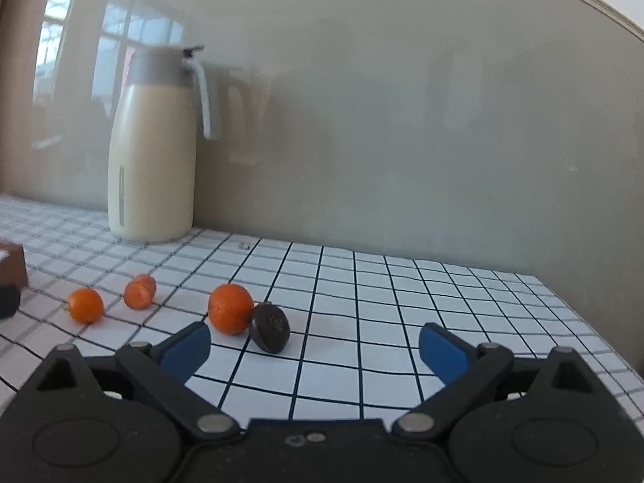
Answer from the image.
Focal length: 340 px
Let's figure out how wide the dark fruit @ <267, 329> is. Use centimetres. Return JSON.
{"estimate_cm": 3.4}
What's the grasp width for the small orange @ <229, 302>? Use centimetres. Return JSON.
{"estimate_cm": 3.8}
What depth does the camera see the grey lid @ <150, 64> at? Use centimetres. Return JSON.
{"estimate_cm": 37.1}
